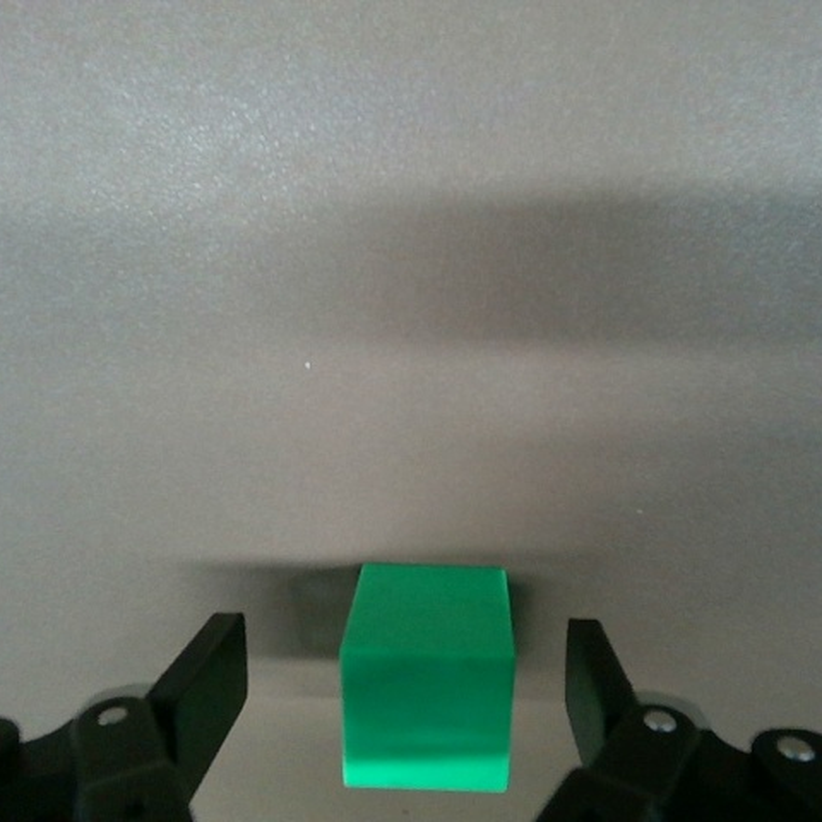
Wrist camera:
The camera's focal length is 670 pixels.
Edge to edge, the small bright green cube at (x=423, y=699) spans 3.4 cm.
